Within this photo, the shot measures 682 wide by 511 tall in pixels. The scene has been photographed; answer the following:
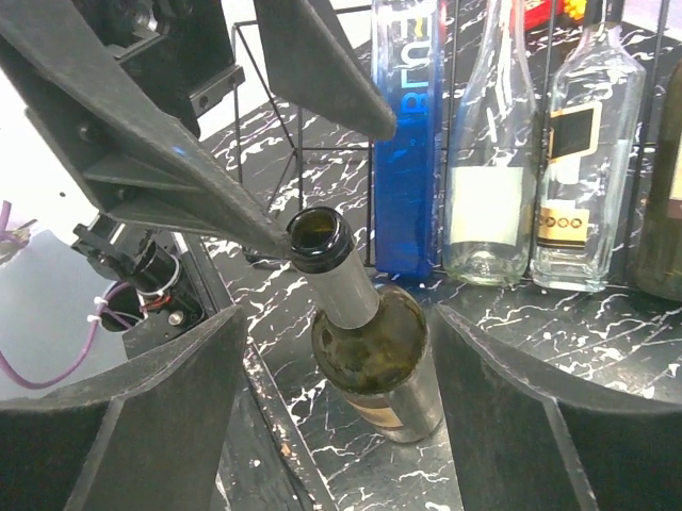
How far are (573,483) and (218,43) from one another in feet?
0.68

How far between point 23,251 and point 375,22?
68.8cm

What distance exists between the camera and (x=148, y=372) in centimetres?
8.6

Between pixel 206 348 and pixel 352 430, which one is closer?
pixel 206 348

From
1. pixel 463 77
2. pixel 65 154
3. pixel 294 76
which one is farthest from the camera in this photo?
pixel 463 77

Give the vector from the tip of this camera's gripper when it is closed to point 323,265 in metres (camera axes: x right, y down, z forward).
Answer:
(-0.006, -0.017, 0.023)

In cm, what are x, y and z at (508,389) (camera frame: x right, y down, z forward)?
(3.2, 2.5, 8.1)

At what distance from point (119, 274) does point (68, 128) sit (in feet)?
1.25

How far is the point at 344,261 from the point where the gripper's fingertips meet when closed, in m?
0.03

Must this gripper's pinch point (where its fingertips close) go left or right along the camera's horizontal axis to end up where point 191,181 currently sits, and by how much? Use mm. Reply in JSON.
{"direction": "left", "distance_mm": 50}

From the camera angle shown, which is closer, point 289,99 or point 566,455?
point 566,455

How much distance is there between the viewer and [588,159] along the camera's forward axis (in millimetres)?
349

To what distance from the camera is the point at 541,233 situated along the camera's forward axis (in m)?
0.39

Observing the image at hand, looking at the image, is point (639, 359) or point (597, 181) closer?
point (597, 181)

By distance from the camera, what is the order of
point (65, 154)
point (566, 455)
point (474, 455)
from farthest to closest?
point (65, 154) → point (474, 455) → point (566, 455)

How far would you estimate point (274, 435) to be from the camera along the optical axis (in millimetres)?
428

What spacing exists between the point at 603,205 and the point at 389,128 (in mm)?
264

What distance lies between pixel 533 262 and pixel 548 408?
37.4cm

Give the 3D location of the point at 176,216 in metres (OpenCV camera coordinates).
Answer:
(-0.066, -0.017, 0.167)

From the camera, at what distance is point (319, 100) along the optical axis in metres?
0.20

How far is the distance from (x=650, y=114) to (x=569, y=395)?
0.59 m

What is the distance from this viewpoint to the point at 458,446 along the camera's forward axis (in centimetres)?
11.5

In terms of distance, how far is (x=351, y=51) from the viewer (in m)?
0.18

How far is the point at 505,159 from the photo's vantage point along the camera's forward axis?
0.39 m

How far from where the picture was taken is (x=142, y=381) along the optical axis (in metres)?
0.08

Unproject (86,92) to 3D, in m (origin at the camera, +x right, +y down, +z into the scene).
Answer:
(-0.073, -0.048, 0.118)

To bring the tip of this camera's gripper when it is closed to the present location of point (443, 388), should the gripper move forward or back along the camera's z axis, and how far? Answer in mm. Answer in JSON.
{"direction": "back", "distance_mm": 19}
